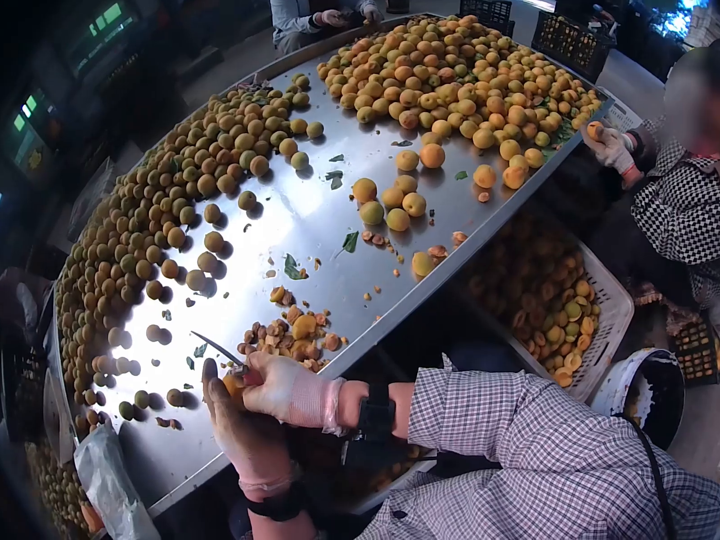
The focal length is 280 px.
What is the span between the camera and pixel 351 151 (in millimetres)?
604

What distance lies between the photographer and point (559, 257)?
547 mm

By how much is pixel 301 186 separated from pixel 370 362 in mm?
400

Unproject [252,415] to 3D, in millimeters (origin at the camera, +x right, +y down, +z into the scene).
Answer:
(-130, 166, 273)

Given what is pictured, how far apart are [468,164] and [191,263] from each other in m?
0.688

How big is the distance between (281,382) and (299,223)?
34.9cm

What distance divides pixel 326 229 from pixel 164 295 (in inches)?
16.79

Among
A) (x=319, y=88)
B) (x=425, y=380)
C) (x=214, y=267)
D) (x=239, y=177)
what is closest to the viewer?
(x=425, y=380)

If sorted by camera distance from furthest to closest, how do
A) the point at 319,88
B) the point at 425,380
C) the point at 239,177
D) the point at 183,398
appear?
the point at 319,88, the point at 239,177, the point at 183,398, the point at 425,380

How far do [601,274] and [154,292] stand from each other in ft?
3.704

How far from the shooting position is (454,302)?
58.4 centimetres

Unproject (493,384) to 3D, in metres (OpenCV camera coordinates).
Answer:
(0.138, 0.121, 0.250)

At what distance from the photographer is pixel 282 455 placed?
0.844 ft

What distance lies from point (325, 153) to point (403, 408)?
56.2cm

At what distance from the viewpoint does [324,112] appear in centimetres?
69.9

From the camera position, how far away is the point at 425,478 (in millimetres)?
349

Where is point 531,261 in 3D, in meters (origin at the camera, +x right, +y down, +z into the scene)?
(0.408, -0.023, 0.571)

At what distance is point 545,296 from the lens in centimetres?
54.5

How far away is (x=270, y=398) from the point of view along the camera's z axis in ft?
0.837

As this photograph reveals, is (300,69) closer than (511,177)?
No

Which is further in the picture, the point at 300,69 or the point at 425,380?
the point at 300,69

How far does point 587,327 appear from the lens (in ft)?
1.791

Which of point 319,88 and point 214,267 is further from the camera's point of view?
point 319,88
